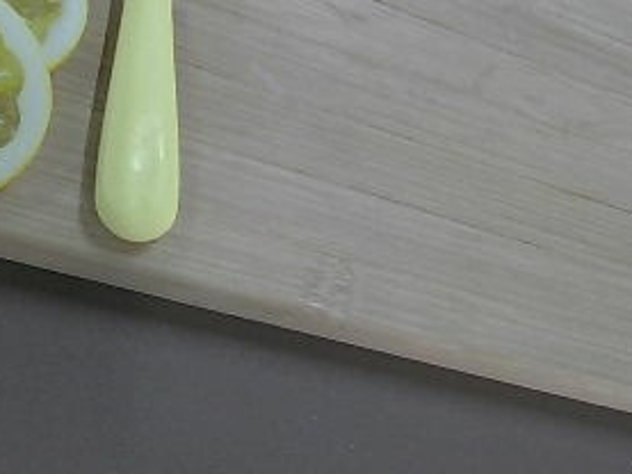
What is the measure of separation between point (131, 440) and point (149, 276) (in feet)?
0.142

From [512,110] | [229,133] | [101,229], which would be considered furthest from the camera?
[512,110]

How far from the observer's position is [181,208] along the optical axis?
11.31 inches

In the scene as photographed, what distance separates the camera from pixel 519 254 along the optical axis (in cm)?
33.3

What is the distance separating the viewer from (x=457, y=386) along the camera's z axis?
1.077 feet

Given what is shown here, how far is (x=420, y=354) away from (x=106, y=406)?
93 mm

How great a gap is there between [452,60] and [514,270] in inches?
2.82

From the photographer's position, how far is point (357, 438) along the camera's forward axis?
0.308 metres

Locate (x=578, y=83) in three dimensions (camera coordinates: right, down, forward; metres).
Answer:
(0.091, -0.053, 0.366)

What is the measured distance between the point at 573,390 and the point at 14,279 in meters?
0.172

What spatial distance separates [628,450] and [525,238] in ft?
0.259

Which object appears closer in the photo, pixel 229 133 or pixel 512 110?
pixel 229 133

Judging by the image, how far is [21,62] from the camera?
0.870ft

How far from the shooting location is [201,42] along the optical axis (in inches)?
12.04

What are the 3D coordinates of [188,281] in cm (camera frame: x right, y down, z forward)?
(-3.4, 1.2, 28.3)

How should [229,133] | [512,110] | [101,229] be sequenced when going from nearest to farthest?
[101,229] < [229,133] < [512,110]

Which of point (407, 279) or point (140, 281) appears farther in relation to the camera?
point (407, 279)

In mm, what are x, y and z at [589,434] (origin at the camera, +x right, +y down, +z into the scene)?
(88, 64, 344)

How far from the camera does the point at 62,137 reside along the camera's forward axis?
278 mm

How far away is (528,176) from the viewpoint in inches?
13.54

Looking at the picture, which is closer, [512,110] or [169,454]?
[169,454]

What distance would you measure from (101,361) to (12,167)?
0.057m

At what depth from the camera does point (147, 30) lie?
290mm
